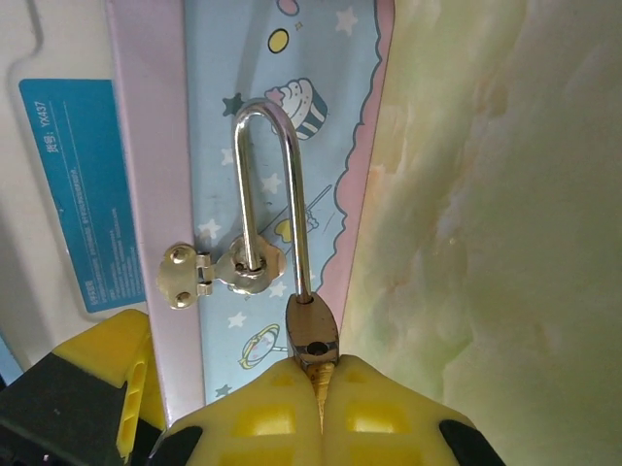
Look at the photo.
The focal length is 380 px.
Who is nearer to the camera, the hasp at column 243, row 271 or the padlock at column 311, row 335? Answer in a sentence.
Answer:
The padlock sits closer.
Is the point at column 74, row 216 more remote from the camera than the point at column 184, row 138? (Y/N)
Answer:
Y
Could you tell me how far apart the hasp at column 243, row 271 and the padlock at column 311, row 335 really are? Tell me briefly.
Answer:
Roughly 3.3 cm.
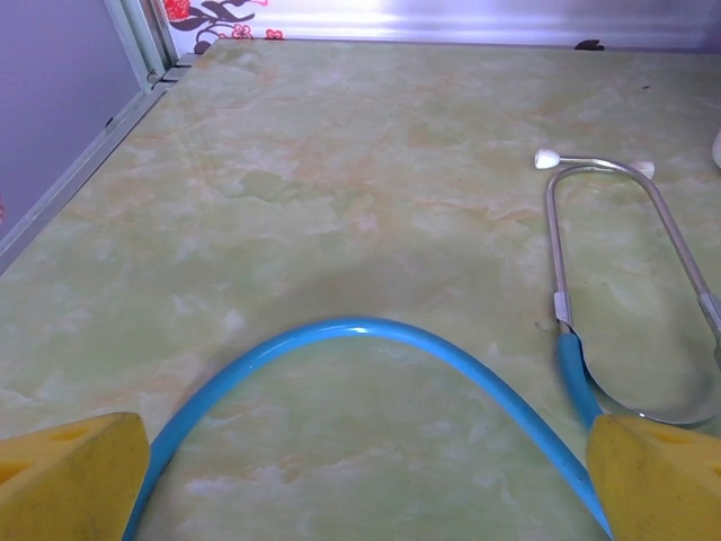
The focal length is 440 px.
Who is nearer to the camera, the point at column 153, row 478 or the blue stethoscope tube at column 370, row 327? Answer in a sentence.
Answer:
The point at column 153, row 478 sits closer.
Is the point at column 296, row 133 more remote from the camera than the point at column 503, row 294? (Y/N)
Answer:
Y
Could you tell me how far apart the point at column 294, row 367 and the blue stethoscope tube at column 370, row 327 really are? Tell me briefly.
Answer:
Roughly 3.6 cm.
